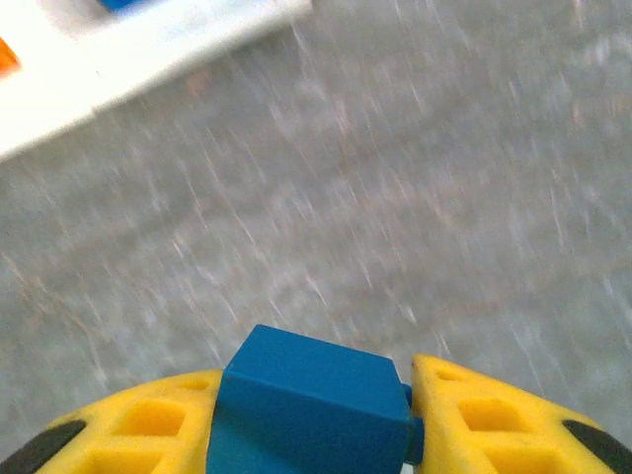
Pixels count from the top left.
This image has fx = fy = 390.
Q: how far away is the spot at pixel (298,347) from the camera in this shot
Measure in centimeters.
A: 9.2
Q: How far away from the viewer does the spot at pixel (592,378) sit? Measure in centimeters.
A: 15.8
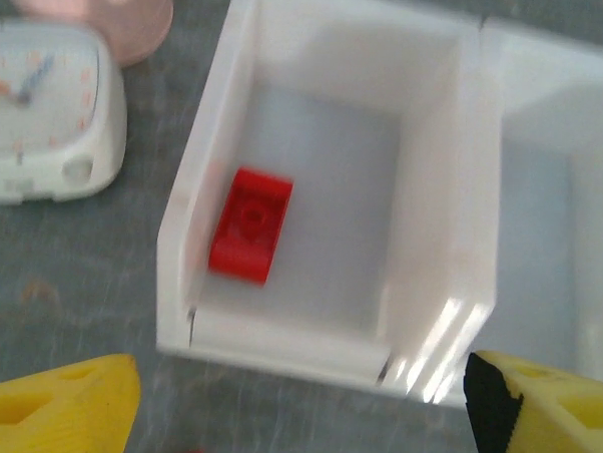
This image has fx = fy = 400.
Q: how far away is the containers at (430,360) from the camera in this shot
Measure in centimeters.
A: 17.5
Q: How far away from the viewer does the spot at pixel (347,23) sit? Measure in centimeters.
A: 19.9
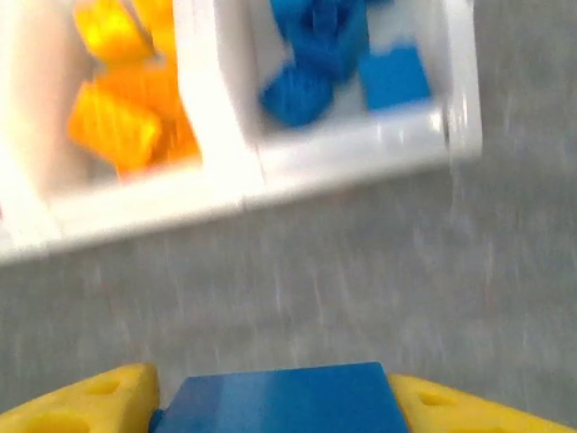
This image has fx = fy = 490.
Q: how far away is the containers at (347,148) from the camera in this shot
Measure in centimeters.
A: 23.7
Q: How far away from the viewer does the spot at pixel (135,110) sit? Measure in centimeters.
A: 27.3
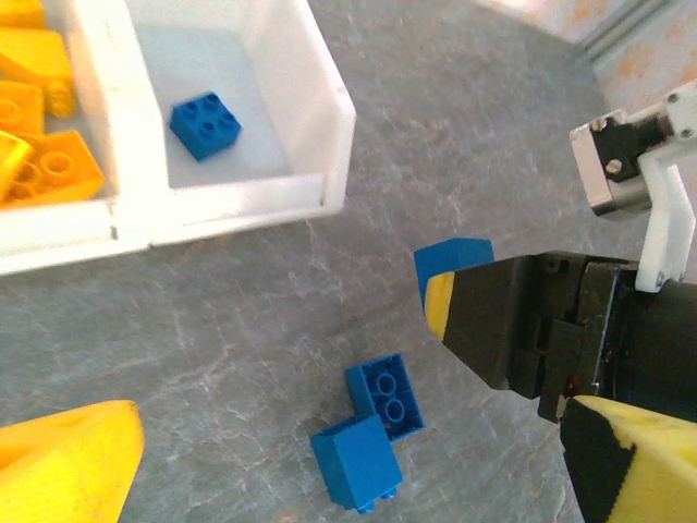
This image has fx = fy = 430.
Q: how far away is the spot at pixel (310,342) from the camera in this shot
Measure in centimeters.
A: 27.2
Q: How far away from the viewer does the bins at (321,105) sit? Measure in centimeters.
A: 26.0
